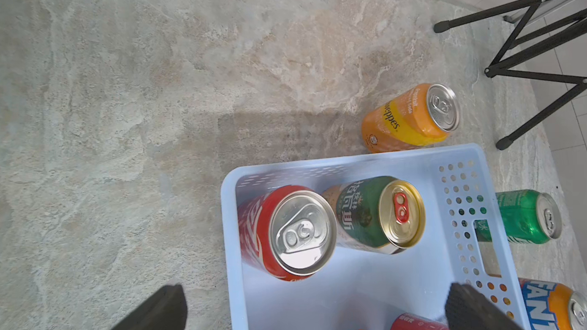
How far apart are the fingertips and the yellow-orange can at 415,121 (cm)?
Roughly 24.1 cm.

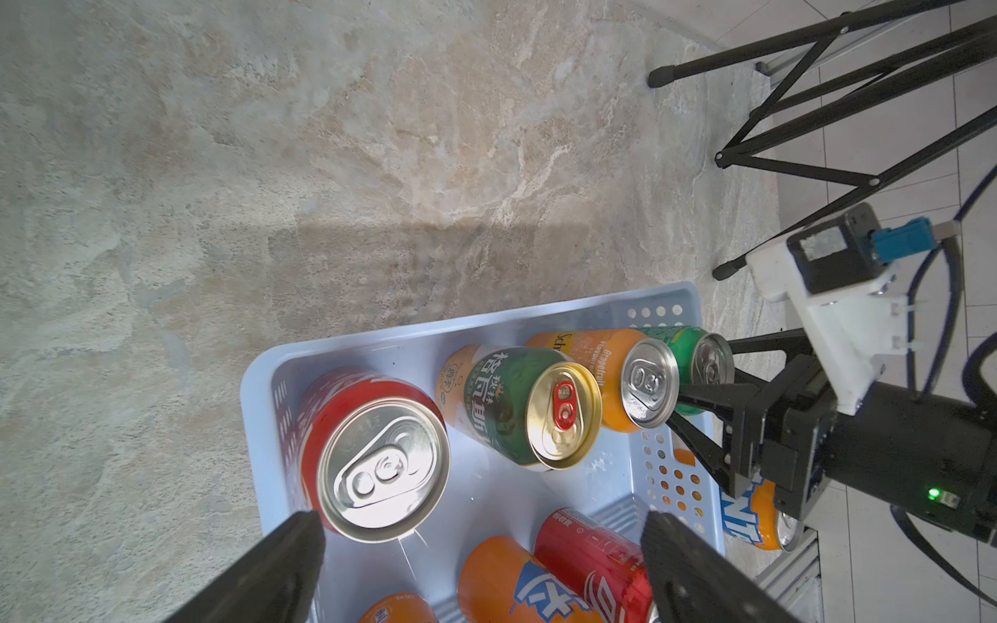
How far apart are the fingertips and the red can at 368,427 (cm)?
Roughly 6.3 cm.

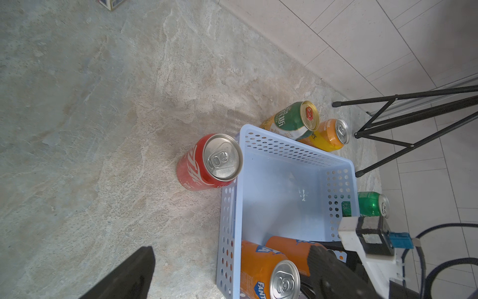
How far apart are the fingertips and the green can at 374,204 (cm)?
Roughly 43.7 cm.

